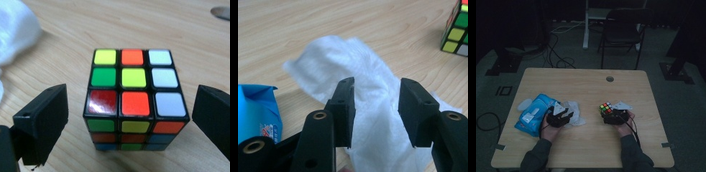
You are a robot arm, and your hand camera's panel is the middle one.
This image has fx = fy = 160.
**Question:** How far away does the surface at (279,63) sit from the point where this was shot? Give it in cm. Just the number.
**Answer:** 20.3

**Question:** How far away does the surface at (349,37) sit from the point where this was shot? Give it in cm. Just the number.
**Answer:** 23.4

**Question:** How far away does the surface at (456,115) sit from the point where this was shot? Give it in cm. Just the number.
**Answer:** 6.5

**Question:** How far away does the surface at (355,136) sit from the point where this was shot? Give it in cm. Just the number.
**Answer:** 13.8

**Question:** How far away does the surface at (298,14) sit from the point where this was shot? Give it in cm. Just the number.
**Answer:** 28.0

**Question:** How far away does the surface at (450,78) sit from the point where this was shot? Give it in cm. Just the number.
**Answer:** 17.9

